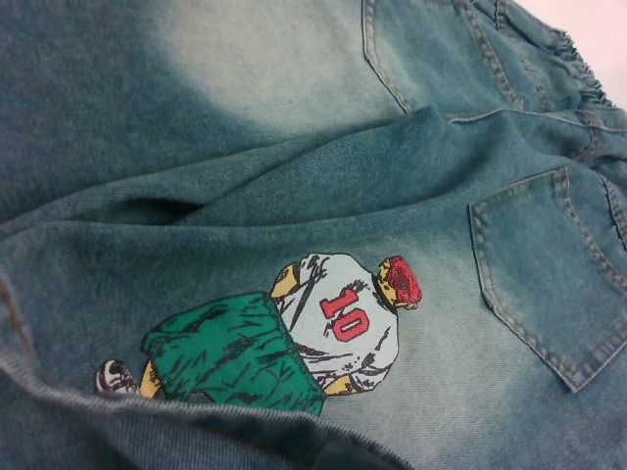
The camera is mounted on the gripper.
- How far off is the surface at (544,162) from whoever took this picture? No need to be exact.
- 378 mm
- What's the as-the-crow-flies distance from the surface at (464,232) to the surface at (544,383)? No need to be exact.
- 88 mm
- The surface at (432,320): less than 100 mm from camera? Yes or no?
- no
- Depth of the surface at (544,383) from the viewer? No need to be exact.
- 312 mm
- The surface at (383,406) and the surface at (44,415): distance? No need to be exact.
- 131 mm
